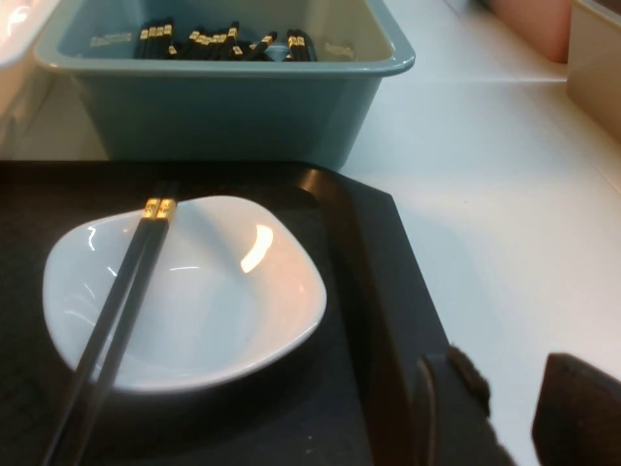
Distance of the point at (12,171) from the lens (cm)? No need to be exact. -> About 38 centimetres from the camera.
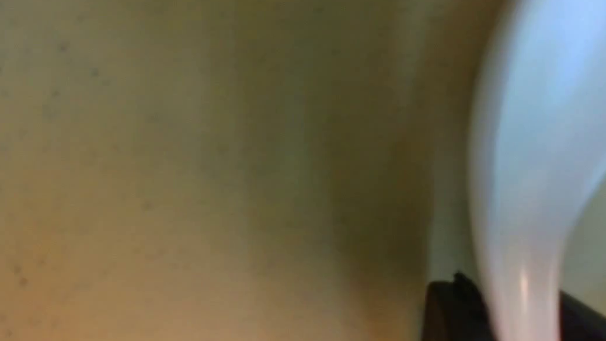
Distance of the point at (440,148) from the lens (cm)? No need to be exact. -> About 12 centimetres from the camera.
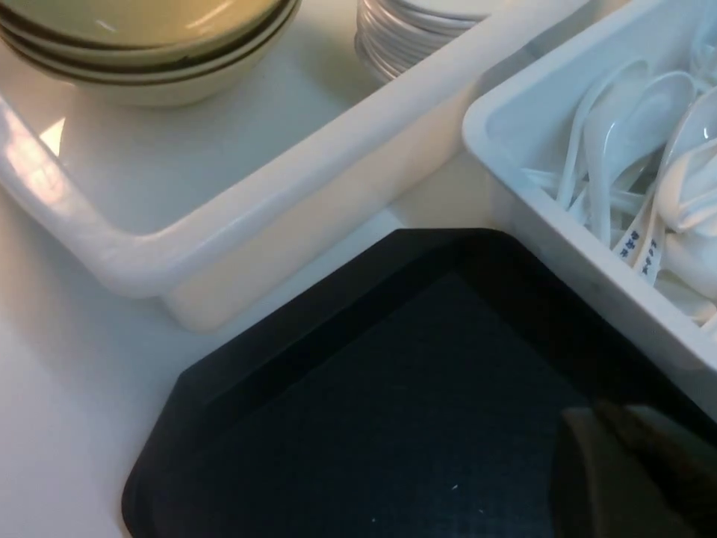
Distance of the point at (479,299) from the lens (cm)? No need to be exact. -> About 45 centimetres from the camera.
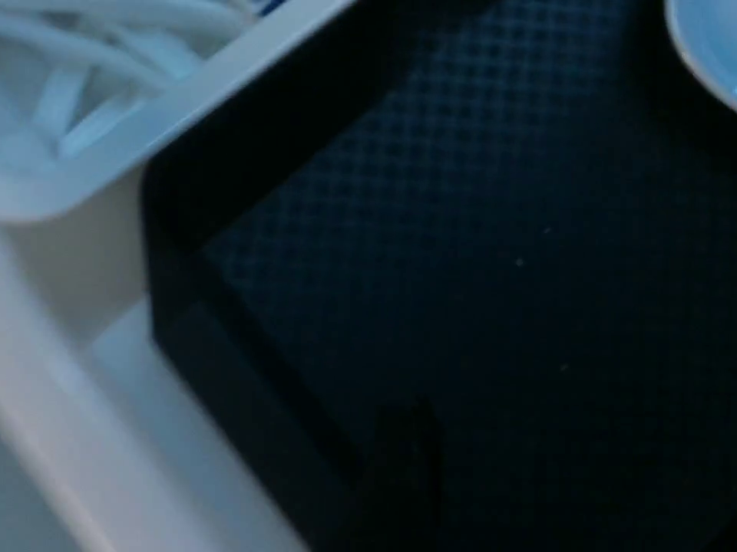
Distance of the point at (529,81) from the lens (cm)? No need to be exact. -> About 34 centimetres from the camera.
